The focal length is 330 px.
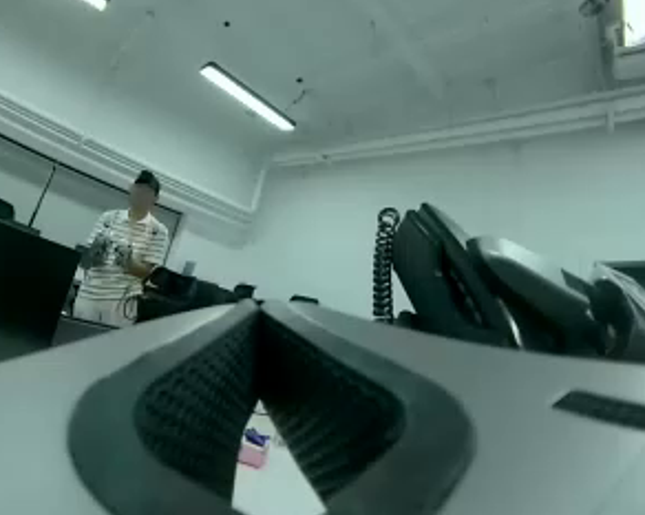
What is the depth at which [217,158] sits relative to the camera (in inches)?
165.13

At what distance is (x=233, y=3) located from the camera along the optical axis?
224.4cm

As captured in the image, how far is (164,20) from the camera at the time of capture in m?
2.456

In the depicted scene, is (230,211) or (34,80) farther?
(230,211)

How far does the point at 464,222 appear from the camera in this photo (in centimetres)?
321.8

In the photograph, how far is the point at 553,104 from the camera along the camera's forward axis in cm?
255.0

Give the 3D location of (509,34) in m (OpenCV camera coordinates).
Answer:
(1.673, -1.699, 2.274)

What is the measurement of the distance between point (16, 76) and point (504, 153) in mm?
5120

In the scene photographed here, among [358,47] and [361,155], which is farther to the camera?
[361,155]

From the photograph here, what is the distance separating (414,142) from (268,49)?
5.882 ft

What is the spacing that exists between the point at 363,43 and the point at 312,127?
171.1 centimetres

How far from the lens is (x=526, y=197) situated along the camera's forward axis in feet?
9.558

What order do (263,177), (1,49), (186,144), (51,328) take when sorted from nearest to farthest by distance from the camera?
(51,328) < (1,49) < (186,144) < (263,177)

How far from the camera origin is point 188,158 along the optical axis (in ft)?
12.708

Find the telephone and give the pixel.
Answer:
(495,288)

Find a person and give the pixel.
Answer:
(131, 248)

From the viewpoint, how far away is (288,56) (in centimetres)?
293.8

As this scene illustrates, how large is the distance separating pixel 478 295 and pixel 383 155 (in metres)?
3.878

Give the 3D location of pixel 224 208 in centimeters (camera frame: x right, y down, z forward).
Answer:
(-127.0, -59.5, 422.9)
